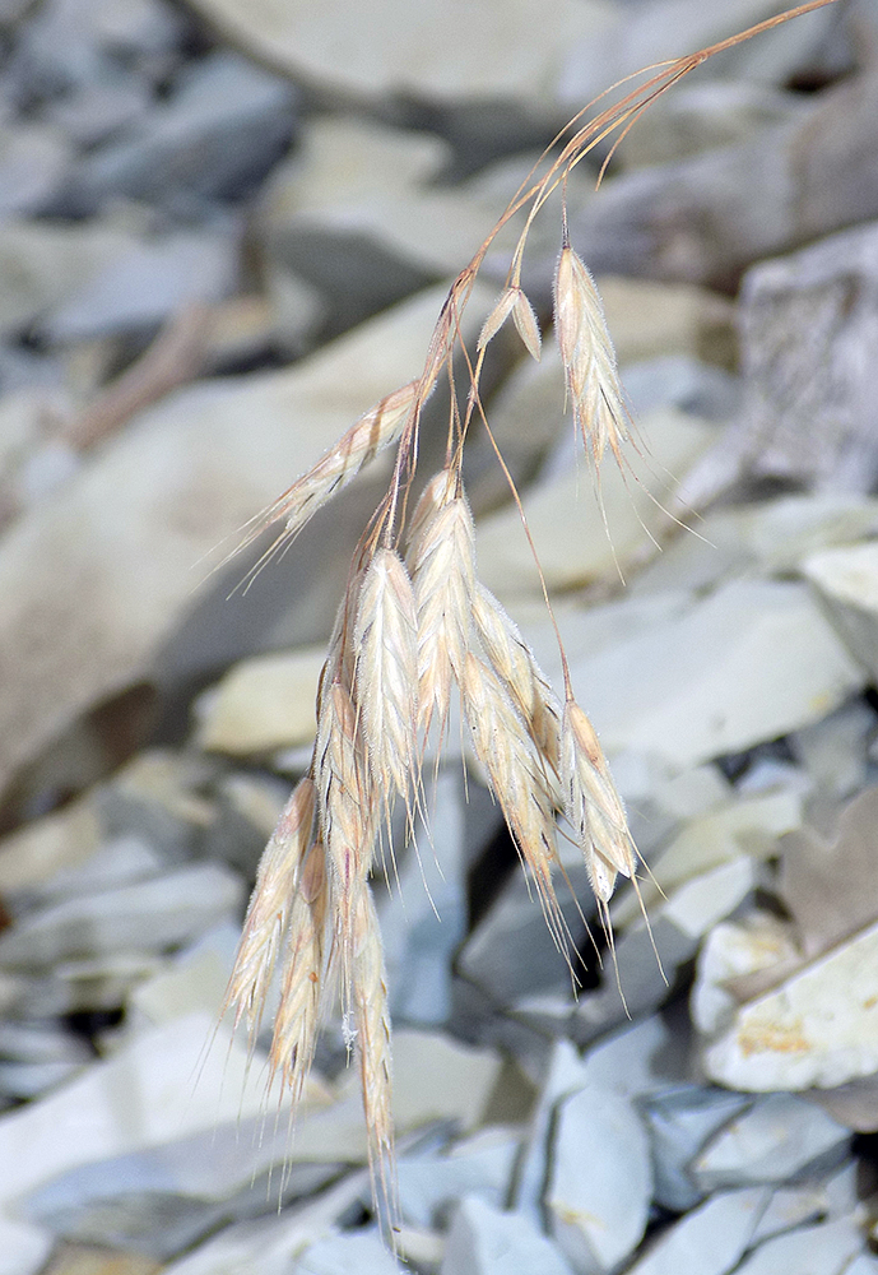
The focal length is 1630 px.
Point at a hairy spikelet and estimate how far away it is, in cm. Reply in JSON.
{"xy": [374, 1046], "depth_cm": 13.1}
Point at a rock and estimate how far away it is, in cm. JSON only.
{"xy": [719, 675], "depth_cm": 19.0}
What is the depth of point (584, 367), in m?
0.13
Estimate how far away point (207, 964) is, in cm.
19.7
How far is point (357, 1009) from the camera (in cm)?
13.1
